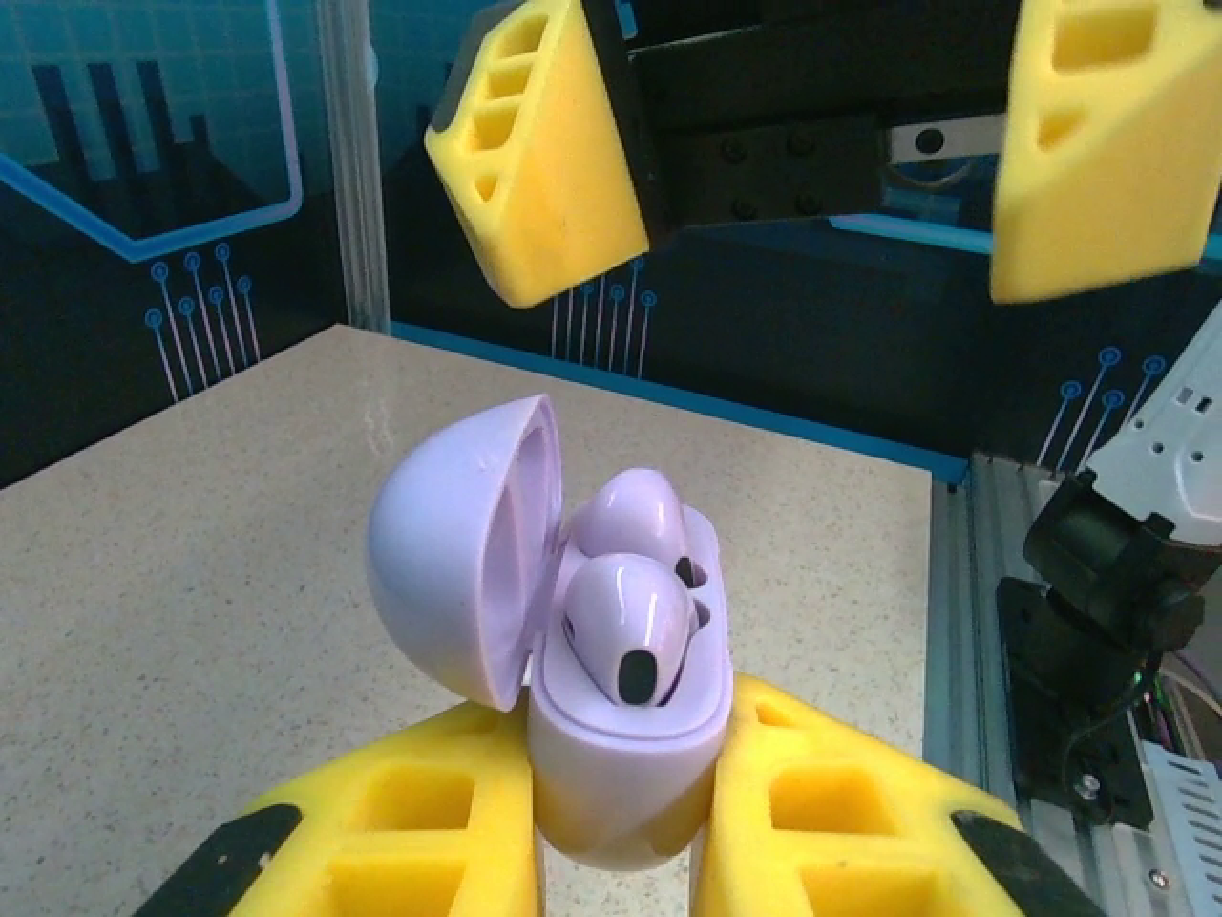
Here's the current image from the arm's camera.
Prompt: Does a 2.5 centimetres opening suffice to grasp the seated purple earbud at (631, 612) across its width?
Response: yes

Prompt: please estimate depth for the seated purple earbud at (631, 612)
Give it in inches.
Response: roughly 2.7 inches

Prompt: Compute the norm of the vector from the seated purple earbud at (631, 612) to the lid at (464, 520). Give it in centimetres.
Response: roughly 1.7 centimetres

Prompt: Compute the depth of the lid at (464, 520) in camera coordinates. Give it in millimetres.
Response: roughly 68 millimetres

